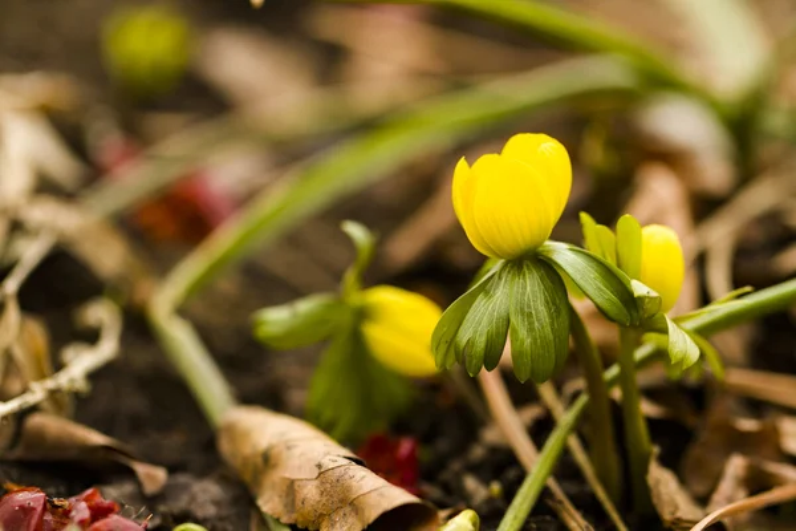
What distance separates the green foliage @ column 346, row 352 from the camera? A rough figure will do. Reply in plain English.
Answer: It's 238 millimetres away.
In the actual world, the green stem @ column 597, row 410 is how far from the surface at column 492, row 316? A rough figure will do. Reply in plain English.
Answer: Close to 31 millimetres.
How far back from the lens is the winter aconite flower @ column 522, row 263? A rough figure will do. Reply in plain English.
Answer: Roughly 197 millimetres from the viewpoint.
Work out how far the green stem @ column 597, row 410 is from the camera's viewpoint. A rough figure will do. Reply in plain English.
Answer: It's 212 millimetres away.
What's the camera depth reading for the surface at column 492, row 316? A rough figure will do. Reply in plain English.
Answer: About 193 millimetres from the camera.
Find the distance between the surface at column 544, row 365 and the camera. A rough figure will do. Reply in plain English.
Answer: Maybe 190 millimetres.
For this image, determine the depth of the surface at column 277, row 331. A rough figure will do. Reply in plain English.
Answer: 231 millimetres, roughly.
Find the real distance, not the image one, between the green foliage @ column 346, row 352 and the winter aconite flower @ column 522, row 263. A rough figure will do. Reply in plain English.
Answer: About 52 millimetres apart.
